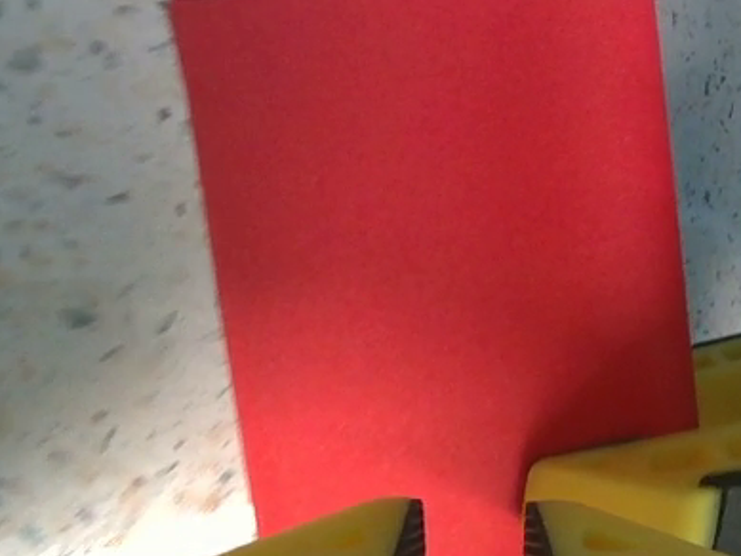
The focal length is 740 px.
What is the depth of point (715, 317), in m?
0.232
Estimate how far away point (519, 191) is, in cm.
13.0
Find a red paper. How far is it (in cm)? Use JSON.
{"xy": [437, 168], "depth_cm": 12.6}
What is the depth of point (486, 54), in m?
0.126
